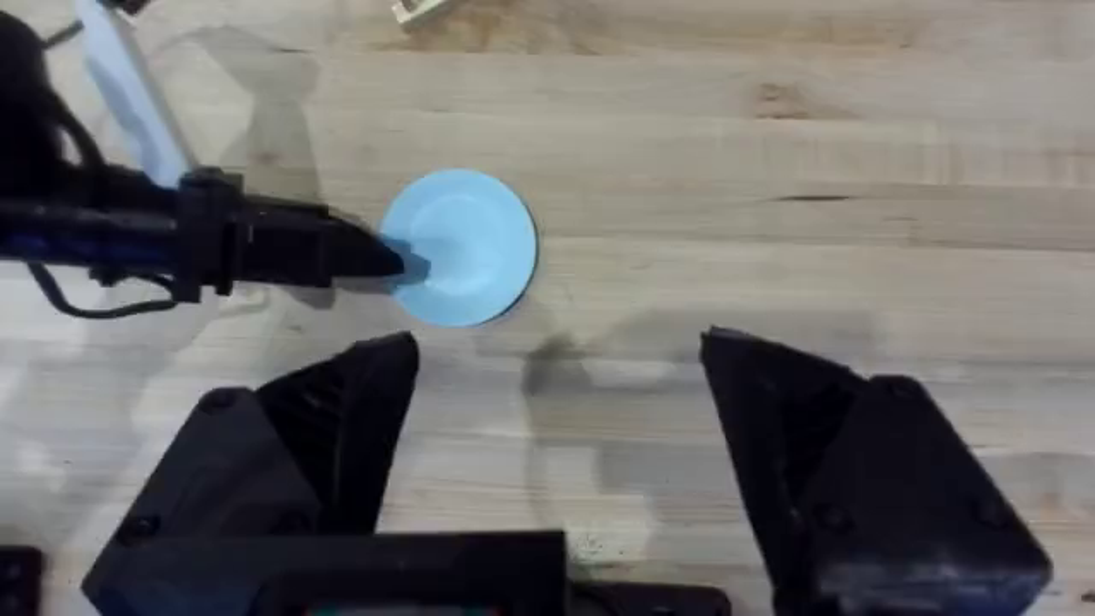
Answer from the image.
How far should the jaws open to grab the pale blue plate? 0.12 meters
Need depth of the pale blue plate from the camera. 0.45 meters
